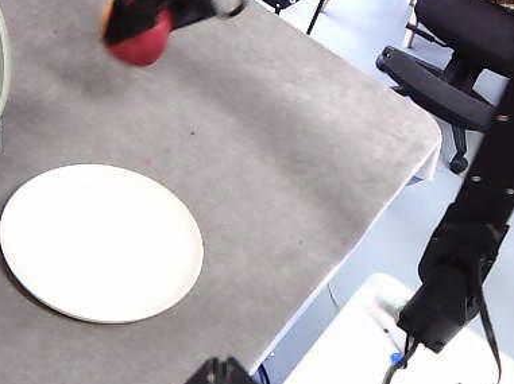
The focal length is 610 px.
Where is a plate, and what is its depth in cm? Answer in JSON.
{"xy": [97, 239], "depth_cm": 62.6}
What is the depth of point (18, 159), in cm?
67.4
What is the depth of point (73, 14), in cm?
87.1
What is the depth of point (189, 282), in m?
0.620
